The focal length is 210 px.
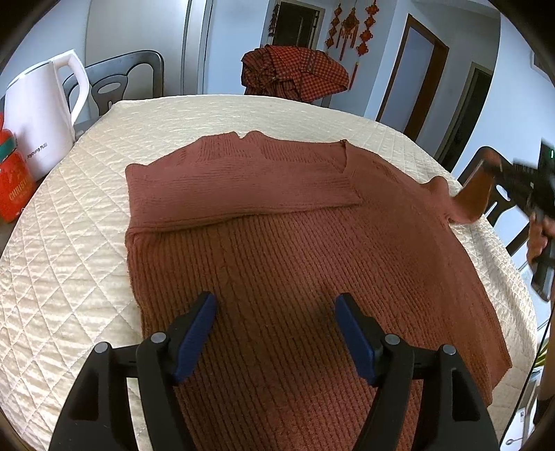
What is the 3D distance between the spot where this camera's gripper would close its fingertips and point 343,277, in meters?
0.050

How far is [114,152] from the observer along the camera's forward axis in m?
0.221

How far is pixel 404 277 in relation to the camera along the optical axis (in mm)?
149

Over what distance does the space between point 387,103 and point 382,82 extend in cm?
44.1

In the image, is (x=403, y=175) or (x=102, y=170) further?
(x=403, y=175)

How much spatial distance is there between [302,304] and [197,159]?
17.8 centimetres

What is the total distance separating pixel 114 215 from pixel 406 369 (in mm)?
222

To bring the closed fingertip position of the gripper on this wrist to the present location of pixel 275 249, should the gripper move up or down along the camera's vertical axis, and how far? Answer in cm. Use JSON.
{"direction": "up", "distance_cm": 2.7}

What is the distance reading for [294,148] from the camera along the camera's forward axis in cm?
26.4

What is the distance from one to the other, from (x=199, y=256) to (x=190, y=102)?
1.439 ft

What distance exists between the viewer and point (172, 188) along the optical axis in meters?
0.163

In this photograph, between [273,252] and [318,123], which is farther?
[318,123]

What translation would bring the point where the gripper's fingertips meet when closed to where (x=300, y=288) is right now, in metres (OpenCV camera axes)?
(0.017, -0.003, -0.001)

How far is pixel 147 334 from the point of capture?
0.307ft

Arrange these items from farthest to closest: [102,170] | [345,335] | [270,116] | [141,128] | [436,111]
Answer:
[436,111] > [270,116] > [141,128] > [102,170] > [345,335]

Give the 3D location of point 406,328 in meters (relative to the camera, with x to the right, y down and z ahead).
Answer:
(0.093, 0.063, 0.119)

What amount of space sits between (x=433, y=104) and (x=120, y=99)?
3.180 meters

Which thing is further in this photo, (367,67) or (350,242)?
(367,67)

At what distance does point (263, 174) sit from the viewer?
201 millimetres

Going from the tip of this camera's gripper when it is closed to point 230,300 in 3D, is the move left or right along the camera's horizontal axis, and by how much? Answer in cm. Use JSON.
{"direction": "left", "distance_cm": 2.5}

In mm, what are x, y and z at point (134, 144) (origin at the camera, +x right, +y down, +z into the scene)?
(-202, -136, 239)

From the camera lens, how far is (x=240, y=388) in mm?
86

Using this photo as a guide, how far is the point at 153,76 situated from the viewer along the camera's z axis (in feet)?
1.499

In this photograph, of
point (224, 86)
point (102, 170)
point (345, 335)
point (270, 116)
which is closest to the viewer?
point (345, 335)

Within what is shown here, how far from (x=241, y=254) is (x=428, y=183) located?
31.6cm

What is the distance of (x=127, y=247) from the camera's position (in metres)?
0.126

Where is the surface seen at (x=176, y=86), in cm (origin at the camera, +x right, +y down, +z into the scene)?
(-45.3, -70.6, 72.6)
